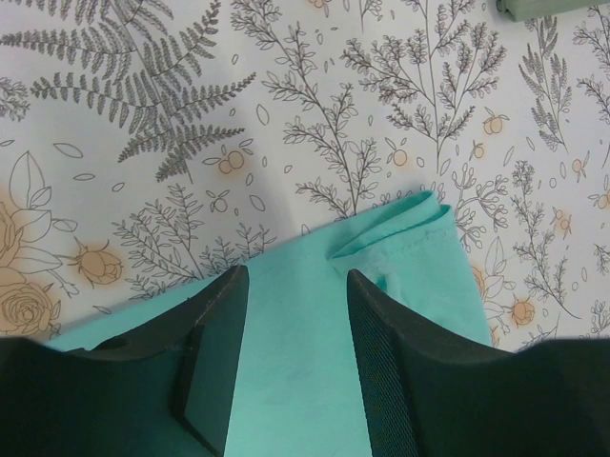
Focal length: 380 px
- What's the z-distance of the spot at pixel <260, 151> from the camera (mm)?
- 193mm or so.
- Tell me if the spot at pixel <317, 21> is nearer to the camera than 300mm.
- yes
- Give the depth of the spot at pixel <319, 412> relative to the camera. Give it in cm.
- Roughly 22.2cm.
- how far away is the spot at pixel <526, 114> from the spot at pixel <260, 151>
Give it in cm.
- Around 17.2cm, point to point.
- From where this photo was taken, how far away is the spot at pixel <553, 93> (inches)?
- 9.4in or so.
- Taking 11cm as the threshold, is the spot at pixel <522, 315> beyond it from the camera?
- yes
